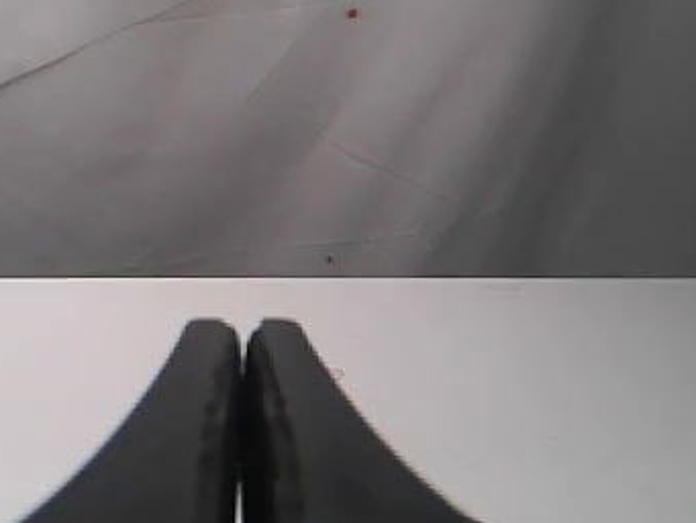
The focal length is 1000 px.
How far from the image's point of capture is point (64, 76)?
902mm

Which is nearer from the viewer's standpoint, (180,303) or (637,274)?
(180,303)

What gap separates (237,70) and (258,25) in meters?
0.046

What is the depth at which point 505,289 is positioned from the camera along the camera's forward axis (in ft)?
2.370

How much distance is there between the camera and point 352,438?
0.091m

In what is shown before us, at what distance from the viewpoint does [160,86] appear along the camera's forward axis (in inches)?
36.10

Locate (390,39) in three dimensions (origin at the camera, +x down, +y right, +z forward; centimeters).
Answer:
(-20.4, 4.0, 92.5)

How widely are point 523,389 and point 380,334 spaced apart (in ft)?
0.310

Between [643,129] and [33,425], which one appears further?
[643,129]

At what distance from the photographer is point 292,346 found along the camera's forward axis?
0.110 meters

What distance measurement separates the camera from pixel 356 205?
989 millimetres

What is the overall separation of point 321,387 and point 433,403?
1.607ft

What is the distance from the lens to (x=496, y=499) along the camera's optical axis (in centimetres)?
51.2

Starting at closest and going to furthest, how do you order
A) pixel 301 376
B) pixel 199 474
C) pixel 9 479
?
pixel 199 474
pixel 301 376
pixel 9 479

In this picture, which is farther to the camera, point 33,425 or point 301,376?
point 33,425

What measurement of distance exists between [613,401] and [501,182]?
1.399ft

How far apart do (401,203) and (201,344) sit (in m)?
0.888

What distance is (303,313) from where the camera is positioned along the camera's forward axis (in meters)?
0.667

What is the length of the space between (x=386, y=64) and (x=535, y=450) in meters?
0.478

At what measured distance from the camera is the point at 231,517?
9.8 centimetres

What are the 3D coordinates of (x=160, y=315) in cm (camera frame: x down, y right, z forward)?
(3.6, -12.2, 65.4)

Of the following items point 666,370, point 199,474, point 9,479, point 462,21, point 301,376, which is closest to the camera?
point 199,474

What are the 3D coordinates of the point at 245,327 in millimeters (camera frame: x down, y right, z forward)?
(42, -65, 646)
